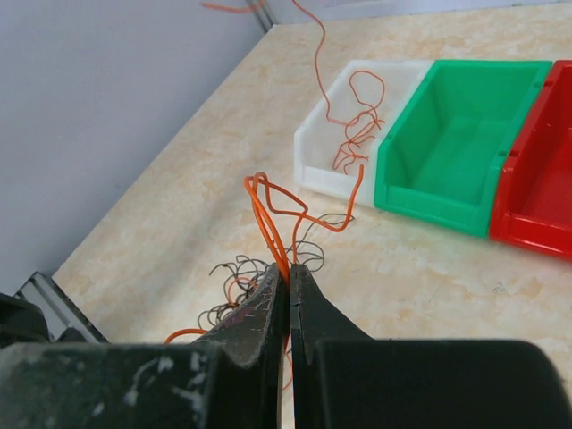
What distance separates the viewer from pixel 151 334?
50.2cm

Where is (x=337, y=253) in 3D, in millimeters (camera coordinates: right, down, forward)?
(59, 45, 442)

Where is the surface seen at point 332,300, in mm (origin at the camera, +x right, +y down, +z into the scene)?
(49, 92, 410)

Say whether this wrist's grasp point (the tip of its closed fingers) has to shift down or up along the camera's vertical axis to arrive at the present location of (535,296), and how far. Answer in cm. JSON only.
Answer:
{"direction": "down", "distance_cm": 4.9}

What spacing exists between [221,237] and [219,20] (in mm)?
547

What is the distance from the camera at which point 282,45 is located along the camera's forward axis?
2.683 feet

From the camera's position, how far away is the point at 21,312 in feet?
1.430

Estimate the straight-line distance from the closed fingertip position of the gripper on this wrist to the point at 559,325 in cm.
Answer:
27.5

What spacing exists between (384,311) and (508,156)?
7.12 inches

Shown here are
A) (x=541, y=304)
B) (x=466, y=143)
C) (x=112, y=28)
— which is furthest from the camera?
(x=112, y=28)

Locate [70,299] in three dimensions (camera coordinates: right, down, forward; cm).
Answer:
(-34.6, 13.7, 62.9)

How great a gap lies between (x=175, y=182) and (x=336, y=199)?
32.8cm

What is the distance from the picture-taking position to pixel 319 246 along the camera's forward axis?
0.459 meters

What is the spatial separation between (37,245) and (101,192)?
143 mm

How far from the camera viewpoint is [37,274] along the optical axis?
0.714 meters

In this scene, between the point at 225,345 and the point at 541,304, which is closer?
the point at 225,345

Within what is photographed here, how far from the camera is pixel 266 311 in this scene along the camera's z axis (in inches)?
3.74

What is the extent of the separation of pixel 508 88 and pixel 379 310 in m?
0.271

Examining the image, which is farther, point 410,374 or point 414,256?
point 414,256

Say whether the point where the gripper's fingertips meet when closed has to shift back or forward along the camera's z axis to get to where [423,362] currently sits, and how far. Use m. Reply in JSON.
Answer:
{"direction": "back", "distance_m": 0.117}

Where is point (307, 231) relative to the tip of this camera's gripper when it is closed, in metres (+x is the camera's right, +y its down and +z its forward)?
(0.025, 0.000, 0.333)

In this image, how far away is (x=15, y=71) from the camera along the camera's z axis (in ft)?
2.047

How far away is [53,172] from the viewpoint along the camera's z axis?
697mm

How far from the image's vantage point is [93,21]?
2.236 feet

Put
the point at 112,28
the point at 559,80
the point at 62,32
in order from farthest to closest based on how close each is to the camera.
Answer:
the point at 112,28 > the point at 62,32 > the point at 559,80

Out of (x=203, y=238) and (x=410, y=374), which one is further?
(x=203, y=238)

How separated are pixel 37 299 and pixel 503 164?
2.378 ft
